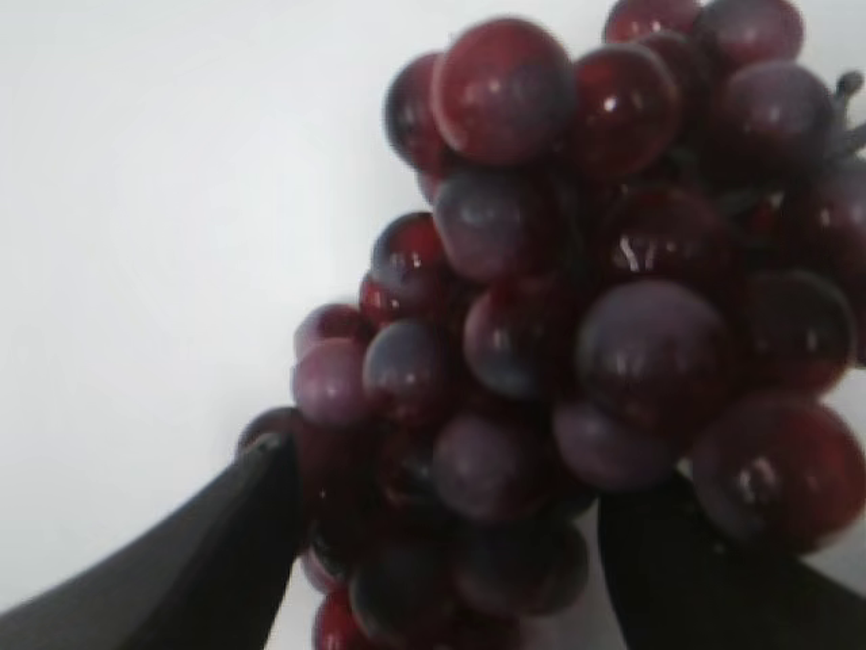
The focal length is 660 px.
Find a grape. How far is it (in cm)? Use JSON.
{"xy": [780, 466], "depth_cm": 8.0}
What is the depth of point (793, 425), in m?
0.08
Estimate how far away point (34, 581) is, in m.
0.18
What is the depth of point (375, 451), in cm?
12.8
